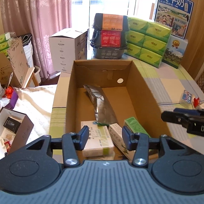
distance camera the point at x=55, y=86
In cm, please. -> 86.5 centimeters.
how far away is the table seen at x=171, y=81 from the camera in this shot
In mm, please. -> 548 millimeters.
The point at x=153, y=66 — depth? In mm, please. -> 630 millimeters.
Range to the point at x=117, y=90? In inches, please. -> 18.6 inches.
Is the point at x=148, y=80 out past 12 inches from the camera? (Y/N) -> Y.
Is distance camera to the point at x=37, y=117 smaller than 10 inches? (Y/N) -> N.
